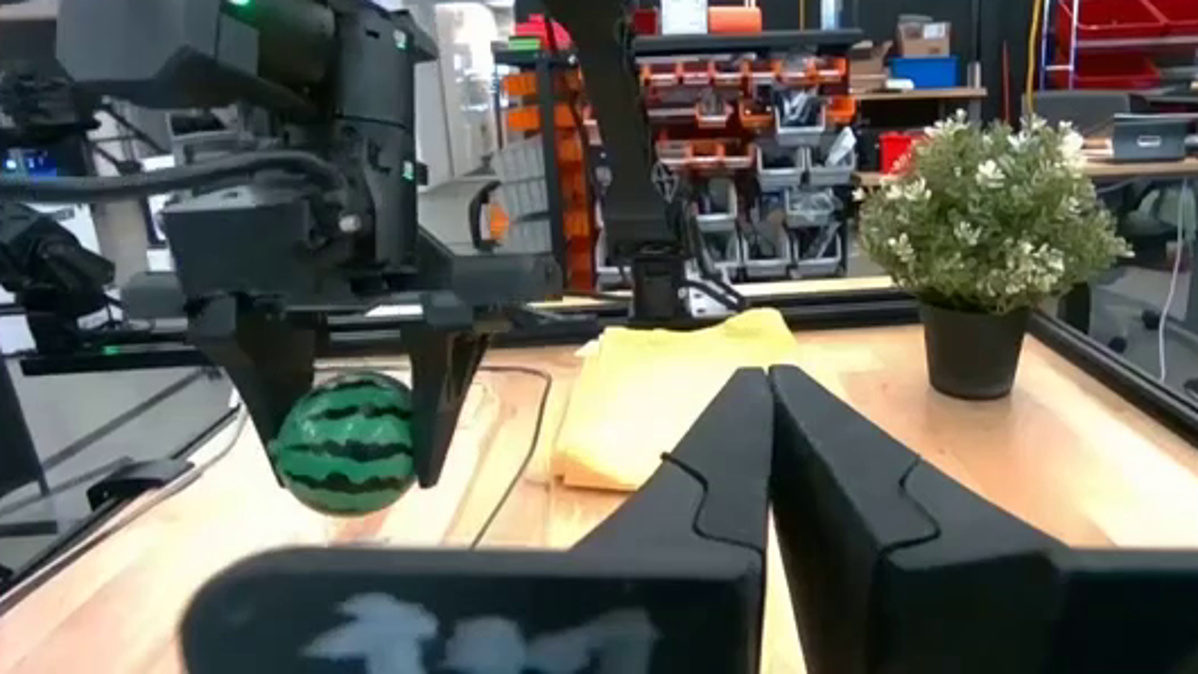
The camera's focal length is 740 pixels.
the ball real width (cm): 6
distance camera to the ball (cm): 30
